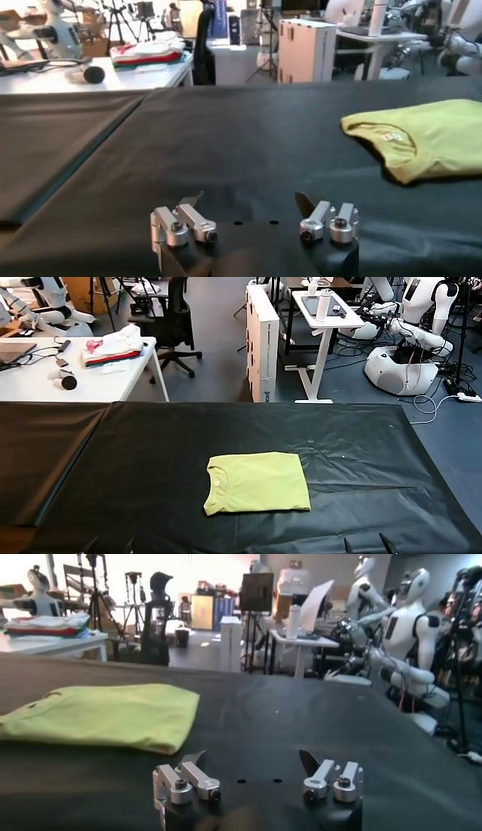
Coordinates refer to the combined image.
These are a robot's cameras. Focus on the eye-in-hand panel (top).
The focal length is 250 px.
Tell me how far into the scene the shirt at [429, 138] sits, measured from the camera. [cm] Around 37.9 centimetres
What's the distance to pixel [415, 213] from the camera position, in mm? Around 285 millimetres
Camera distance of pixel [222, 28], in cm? Around 723.8 centimetres
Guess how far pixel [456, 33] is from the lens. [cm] Around 151.9 centimetres
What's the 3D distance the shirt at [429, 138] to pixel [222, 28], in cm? Around 763.6 centimetres
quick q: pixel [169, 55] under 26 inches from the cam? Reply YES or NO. NO
